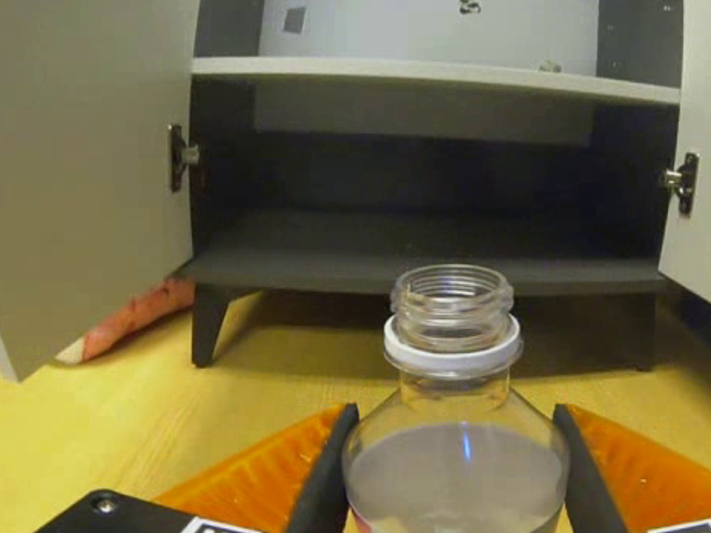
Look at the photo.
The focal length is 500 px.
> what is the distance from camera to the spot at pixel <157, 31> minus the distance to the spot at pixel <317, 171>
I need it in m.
-0.305 m
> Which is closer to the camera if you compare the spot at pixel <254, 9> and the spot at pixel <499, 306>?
the spot at pixel <499, 306>
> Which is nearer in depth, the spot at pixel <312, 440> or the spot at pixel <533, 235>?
the spot at pixel <312, 440>
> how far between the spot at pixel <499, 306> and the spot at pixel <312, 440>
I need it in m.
0.067 m
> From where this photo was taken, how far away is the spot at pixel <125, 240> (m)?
0.325 m
